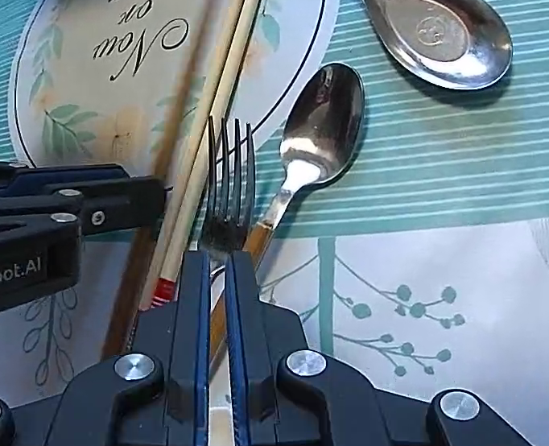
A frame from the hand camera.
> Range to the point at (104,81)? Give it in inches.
9.1 in
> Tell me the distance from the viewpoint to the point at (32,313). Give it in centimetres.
22.1 cm
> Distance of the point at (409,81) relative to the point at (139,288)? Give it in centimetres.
13.5 cm
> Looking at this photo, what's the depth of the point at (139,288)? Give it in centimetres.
19.9 cm
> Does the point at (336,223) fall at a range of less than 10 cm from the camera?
no
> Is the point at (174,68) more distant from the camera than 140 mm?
yes
